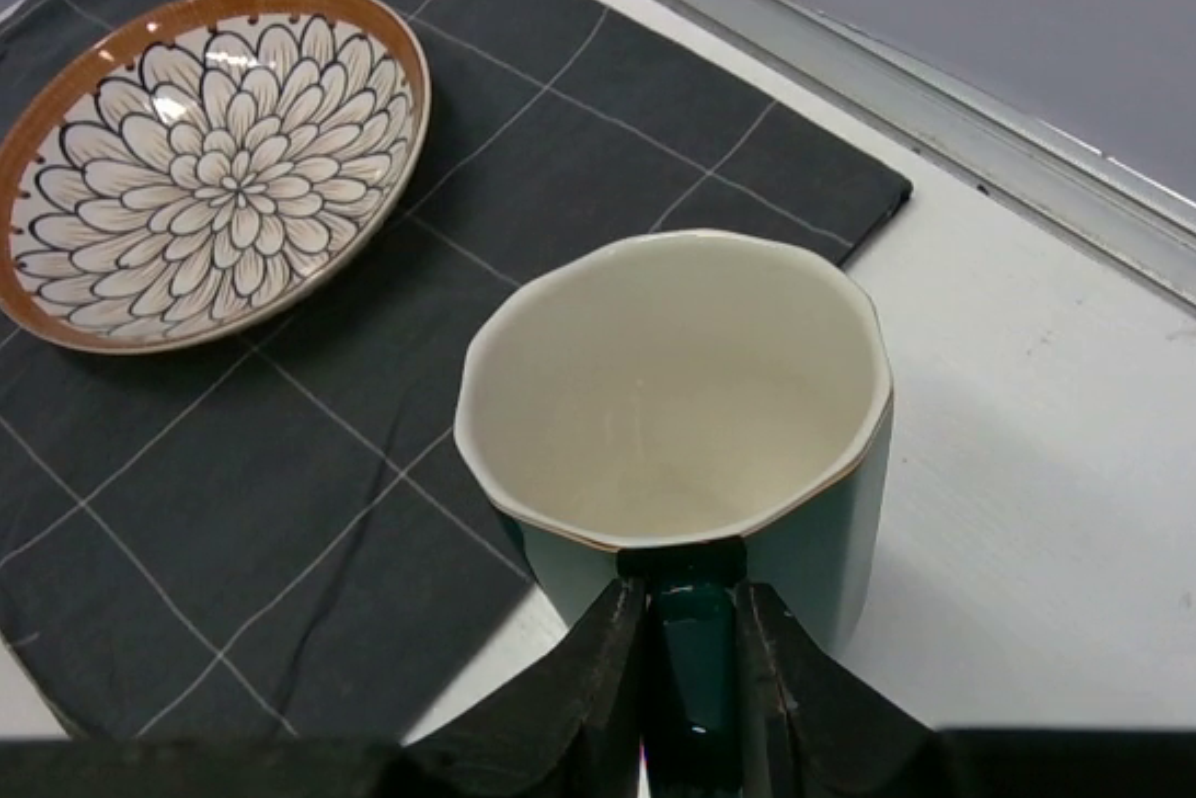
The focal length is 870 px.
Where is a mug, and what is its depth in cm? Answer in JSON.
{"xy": [675, 424], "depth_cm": 18.4}
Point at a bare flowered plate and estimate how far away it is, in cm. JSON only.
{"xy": [211, 161], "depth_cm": 39.9}
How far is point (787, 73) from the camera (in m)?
0.393
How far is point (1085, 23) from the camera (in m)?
0.307
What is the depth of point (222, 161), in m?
0.398
